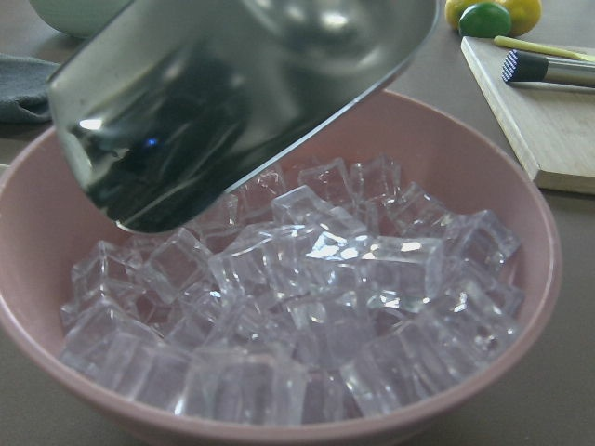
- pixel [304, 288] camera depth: 18.5 cm
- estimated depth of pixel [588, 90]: 45.4 cm
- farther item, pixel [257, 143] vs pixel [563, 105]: pixel [563, 105]
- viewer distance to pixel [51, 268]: 16.8 cm
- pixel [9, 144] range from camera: 34.8 cm
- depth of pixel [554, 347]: 22.9 cm
